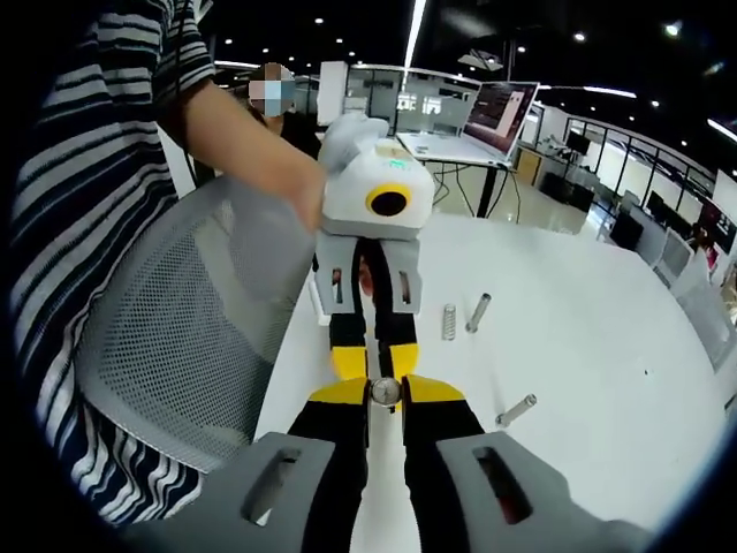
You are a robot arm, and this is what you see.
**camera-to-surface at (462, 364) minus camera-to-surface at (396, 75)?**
Around -374.8 centimeters.

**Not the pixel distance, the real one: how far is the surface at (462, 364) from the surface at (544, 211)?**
Around 408.1 centimeters.

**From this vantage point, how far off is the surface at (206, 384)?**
Around 16.9 centimeters.

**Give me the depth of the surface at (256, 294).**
Around 28.0 centimeters.

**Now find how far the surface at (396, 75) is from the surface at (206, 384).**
Around 585.0 centimeters.

